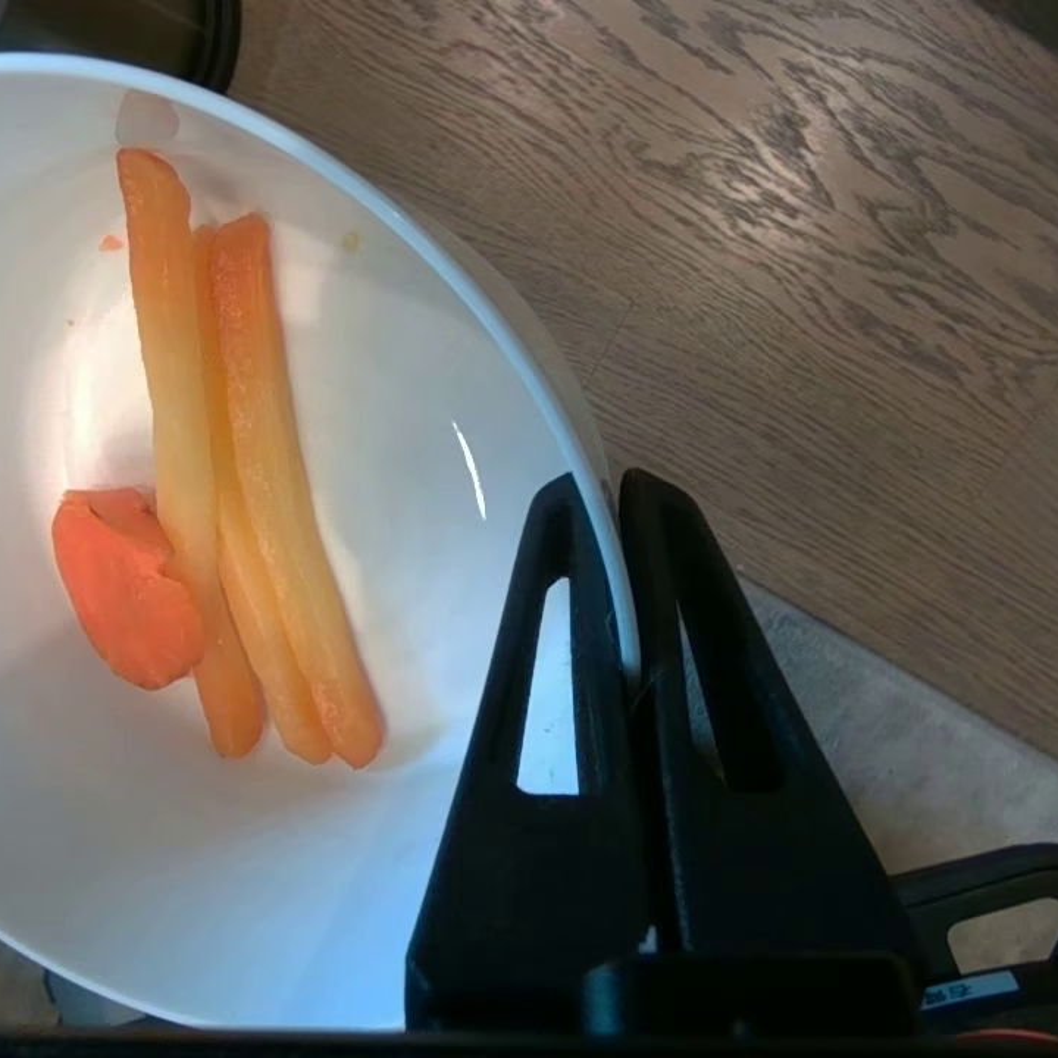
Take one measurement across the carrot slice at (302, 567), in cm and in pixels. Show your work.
Real span ~ 8.2 cm
Opposite edges: (224, 226), (347, 762)
Span in pixels = sqrt((347 - 224)**2 + (762 - 226)**2) = 550 px
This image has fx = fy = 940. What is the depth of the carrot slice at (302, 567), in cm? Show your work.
Depth = focal length * real span / span in pixels = 940 * 8.2 / 550 = 14.0 cm
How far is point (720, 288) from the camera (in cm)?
71.0
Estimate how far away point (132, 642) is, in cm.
14.6
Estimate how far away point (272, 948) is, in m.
0.14
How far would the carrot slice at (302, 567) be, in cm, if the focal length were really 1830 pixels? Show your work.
Depth = focal length * real span / span in pixels = 1830 * 8.2 / 550 = 27.3 cm
